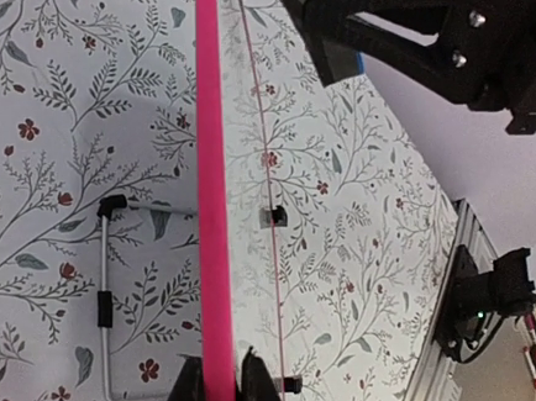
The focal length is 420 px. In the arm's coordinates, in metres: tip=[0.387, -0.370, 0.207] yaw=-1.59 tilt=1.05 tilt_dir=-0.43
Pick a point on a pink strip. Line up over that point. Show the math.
Pink strip: at (214, 230)
Where the gripper would land: (50, 355)
Error right in the image ~ -0.013 m, ignoring height (the point only appears right of the landing spot because of the viewpoint)
Error up in the image ~ 0.031 m
Image right, in the arm's axes = (cos(yaw), sin(yaw)) = (cos(-1.59), sin(-1.59)) = (-0.019, -1.000)
Image up, in the arm's axes = (-sin(yaw), cos(yaw)) = (1.000, -0.019)
Move = error right * image right + error up * image up = -0.013 * (-0.019, -1.000) + 0.031 * (1.000, -0.019) = (0.031, 0.012) m
Target = tip + move = (0.387, -0.370) + (0.031, 0.012) = (0.418, -0.358) m
Distance to move = sqrt(0.031**2 + 0.012**2) = 0.033 m
Lined up before the move (within 0.02 m)? 0.033 >= 0.02, so no
